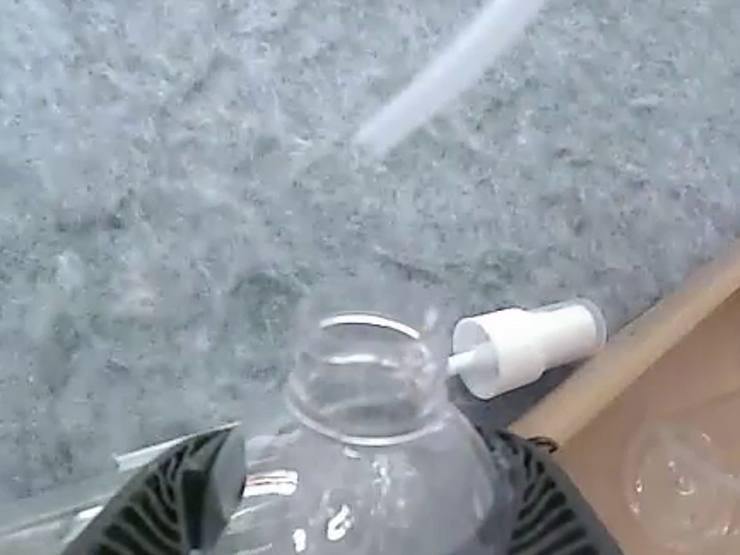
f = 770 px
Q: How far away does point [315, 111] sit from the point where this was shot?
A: About 0.240 m.
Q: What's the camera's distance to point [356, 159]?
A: About 0.238 m.
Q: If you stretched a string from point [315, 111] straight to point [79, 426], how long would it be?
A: About 0.115 m.
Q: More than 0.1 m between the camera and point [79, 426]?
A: Yes.
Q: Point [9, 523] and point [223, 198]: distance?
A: About 0.099 m.
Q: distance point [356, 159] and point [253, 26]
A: About 0.053 m.
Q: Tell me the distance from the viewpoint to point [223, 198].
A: About 0.221 m.
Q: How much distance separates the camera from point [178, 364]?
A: About 0.200 m.
